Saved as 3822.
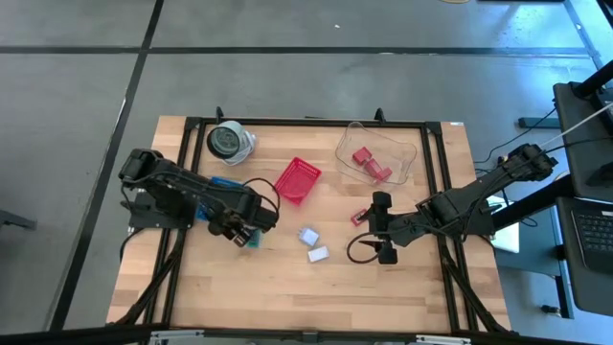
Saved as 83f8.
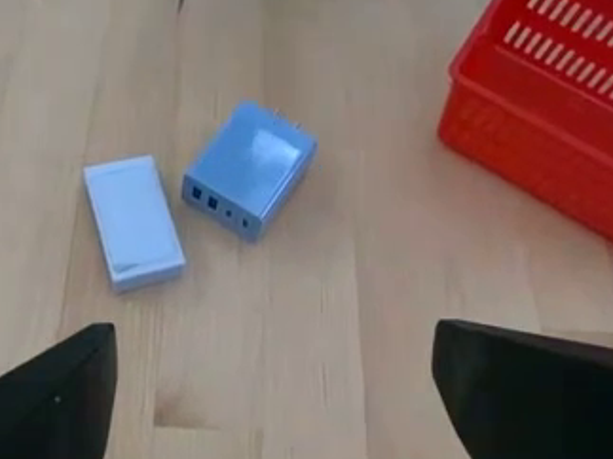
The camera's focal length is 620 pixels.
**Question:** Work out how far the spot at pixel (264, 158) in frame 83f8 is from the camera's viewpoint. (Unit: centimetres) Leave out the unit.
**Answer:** 30.0

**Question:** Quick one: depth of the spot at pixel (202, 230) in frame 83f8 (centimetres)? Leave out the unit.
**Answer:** 30.6

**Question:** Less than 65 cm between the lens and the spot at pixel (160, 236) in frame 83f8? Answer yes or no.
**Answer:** Yes

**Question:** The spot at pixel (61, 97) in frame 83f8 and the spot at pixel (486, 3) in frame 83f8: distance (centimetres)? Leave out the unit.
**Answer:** 28.0

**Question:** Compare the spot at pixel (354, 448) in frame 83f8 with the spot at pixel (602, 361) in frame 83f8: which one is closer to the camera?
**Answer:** spot at pixel (602, 361) in frame 83f8

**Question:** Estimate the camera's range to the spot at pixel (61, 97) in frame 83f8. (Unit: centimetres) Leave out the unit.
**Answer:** 32.2

